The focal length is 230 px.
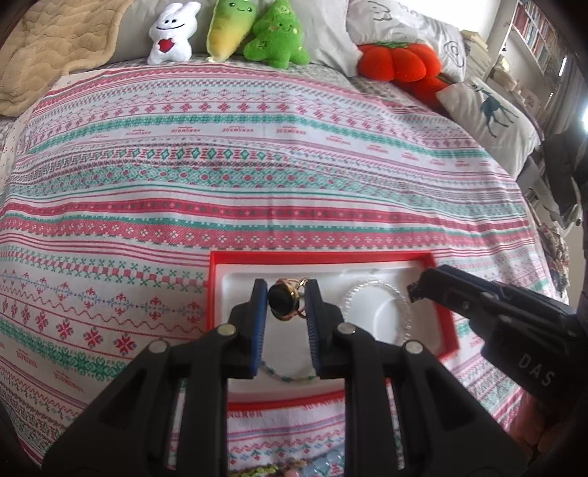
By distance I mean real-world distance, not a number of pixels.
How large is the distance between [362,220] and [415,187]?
14.7cm

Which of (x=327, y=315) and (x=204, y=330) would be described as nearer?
(x=327, y=315)

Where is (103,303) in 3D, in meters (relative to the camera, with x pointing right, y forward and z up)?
(-0.140, 0.126, -0.056)

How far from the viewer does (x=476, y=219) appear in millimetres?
303

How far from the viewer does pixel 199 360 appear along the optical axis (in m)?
0.062

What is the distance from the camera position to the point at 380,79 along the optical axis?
57.9 cm

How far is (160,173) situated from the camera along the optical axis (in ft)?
0.649

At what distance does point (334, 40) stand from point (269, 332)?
73.0cm

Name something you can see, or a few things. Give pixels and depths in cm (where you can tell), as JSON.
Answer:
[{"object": "gold ring", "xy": [281, 303]}, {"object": "clear bracelet", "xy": [379, 290]}, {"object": "bed", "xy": [257, 165], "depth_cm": 22.6}, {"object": "red tray", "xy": [443, 316], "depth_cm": 14.3}]

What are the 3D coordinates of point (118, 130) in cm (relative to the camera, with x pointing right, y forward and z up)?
(-23.8, 23.4, 14.4)

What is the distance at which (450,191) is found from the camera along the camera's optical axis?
0.324 m

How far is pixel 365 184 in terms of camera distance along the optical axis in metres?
0.262

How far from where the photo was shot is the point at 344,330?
7.7cm

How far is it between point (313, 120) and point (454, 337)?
0.318m

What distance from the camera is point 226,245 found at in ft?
0.633

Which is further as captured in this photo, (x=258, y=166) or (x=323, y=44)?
(x=323, y=44)

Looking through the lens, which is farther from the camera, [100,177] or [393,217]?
[393,217]

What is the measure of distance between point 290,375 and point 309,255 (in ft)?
0.256
